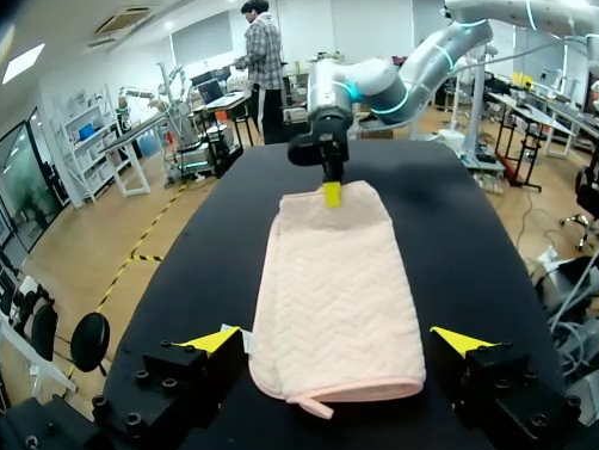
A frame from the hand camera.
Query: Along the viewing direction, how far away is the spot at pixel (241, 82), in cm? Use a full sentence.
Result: Seen from the camera, the spot at pixel (241, 82) lies at a depth of 347 centimeters.
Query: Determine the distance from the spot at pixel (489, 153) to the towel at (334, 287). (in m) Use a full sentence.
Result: distance from the spot at pixel (489, 153) to the towel at (334, 287) is roughly 2.43 meters
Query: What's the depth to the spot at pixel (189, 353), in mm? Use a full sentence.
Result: Looking through the camera, the spot at pixel (189, 353) is about 74 millimeters away.
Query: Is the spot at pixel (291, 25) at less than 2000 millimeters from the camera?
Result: No
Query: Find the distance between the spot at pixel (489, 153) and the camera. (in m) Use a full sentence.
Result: The depth of the spot at pixel (489, 153) is 1.83 meters.
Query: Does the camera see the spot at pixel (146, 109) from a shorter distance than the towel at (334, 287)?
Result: No
